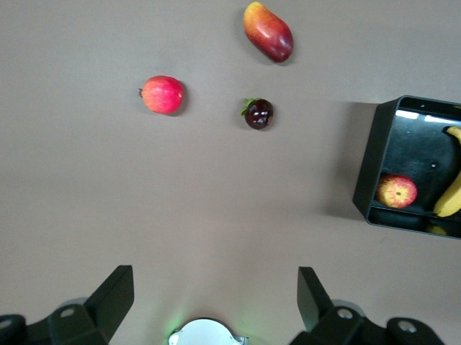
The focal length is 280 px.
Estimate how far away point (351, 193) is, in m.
0.62
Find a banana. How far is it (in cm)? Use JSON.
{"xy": [450, 194], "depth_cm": 57.6}
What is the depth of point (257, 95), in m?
0.59
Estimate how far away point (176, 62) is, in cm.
58.4
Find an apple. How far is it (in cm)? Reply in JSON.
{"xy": [396, 191], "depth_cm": 54.5}
